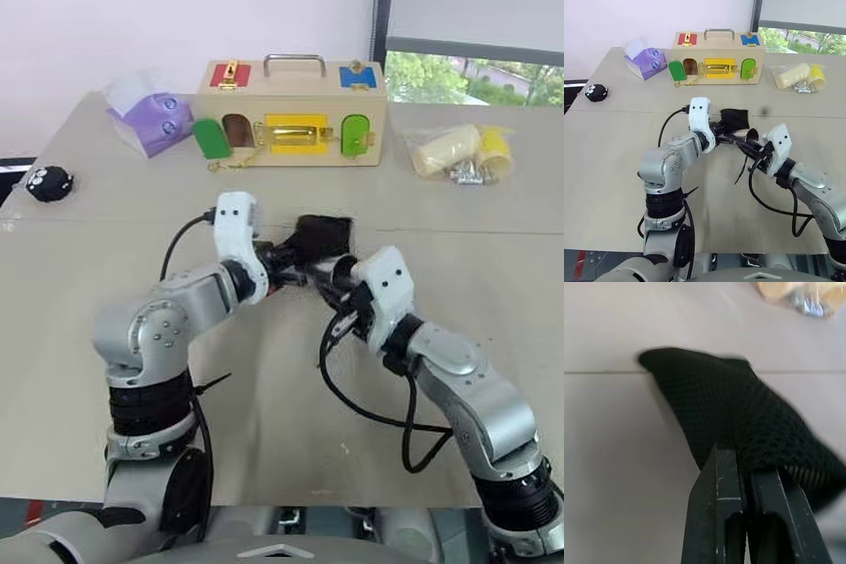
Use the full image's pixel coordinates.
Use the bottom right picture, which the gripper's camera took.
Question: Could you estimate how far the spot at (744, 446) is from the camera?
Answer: 7.4 centimeters

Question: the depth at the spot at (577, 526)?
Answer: 11.7 centimeters

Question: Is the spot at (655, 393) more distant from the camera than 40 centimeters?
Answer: No

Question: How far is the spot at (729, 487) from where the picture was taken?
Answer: 6.1 centimeters

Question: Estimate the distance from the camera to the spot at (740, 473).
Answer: 6.7 centimeters

